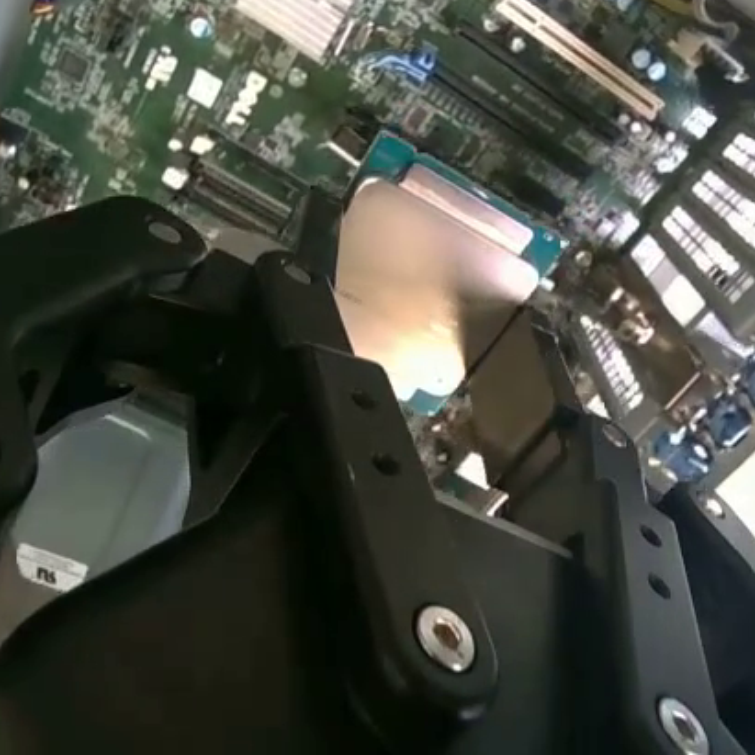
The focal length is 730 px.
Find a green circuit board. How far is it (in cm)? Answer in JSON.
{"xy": [118, 61], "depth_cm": 32.3}
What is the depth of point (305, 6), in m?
0.307
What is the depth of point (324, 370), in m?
0.087
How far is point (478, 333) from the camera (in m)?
0.151
